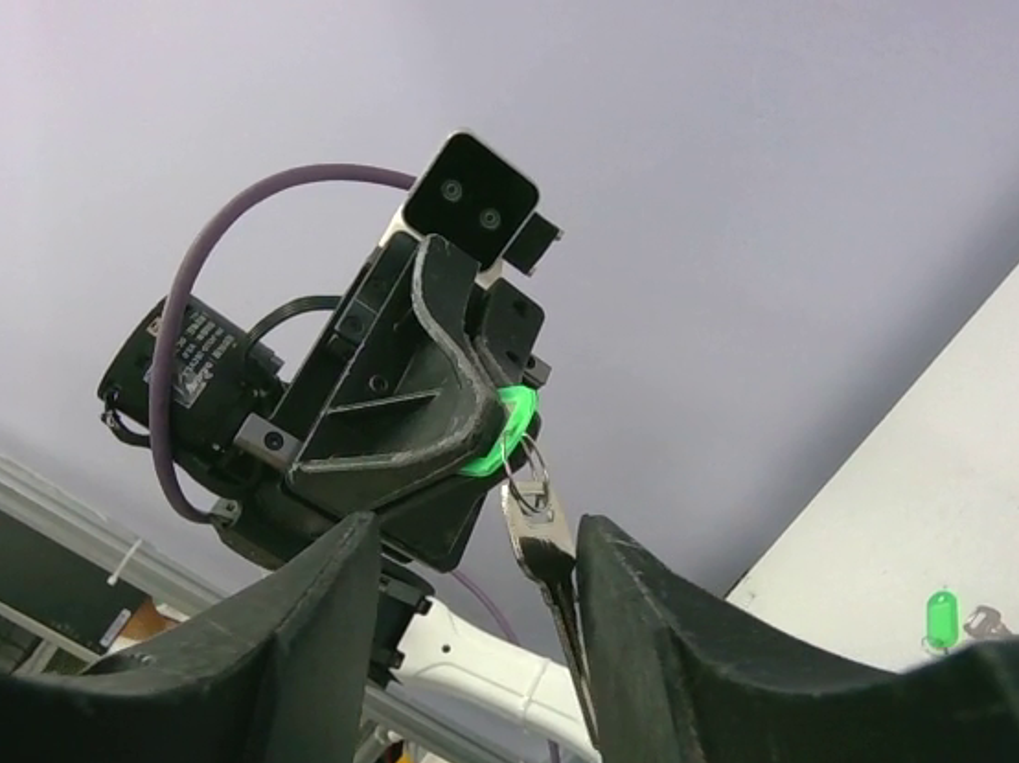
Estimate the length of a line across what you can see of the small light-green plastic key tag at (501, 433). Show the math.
Physical span ≈ 2.2 cm
Endpoints: (481, 477), (525, 386)
Apparent span = sqrt((525 - 481)^2 + (477 - 386)^2) = 101 px
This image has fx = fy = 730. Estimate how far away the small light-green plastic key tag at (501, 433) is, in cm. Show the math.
Distance from the camera = focal length * physical span / apparent span = 730 * 2.2 / 101 = 15.9 cm
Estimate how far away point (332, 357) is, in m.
0.242
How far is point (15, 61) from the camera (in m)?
0.643
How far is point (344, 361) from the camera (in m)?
0.240
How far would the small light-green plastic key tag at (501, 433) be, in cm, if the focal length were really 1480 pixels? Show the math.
Distance from the camera = focal length * physical span / apparent span = 1480 * 2.2 / 101 = 32.2 cm
